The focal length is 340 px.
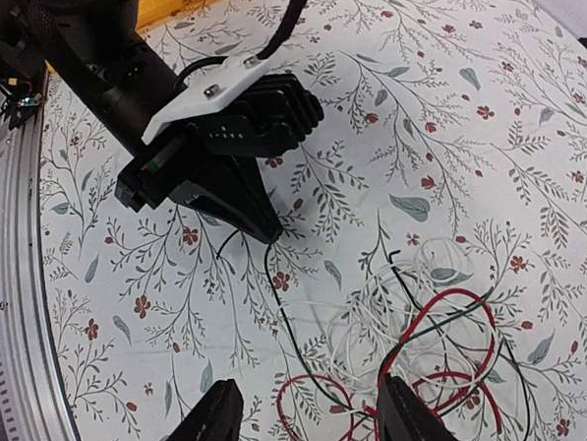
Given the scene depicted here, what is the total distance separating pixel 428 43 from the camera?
1.003 feet

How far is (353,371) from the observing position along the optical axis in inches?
8.36

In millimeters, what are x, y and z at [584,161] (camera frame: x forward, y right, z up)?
(228, 272, 56)

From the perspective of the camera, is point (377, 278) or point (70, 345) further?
point (70, 345)

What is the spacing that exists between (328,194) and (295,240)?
0.149ft

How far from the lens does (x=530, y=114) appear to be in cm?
25.6

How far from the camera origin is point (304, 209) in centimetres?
26.2

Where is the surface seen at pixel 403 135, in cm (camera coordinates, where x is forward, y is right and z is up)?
(27.0, 9.4, 7.3)

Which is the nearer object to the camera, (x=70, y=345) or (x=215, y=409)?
(x=215, y=409)

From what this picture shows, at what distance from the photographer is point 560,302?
19.6 cm

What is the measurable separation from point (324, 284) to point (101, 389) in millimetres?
217

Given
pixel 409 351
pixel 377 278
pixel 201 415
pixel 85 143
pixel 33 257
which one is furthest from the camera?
pixel 85 143

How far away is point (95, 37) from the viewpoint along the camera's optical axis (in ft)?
0.393

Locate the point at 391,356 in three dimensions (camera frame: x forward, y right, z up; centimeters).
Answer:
(21.1, 6.7, -9.4)

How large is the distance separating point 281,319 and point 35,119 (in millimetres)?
482

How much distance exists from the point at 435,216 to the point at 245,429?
0.213 meters

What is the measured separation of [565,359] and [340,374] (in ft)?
0.578

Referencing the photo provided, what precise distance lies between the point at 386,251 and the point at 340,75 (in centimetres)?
18.0

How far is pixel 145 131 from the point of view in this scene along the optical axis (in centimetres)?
16.5

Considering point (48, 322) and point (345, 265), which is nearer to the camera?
point (345, 265)

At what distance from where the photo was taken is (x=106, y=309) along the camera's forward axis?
263 millimetres

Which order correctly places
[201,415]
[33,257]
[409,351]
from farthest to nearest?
1. [33,257]
2. [409,351]
3. [201,415]

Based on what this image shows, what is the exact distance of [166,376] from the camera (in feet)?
0.763
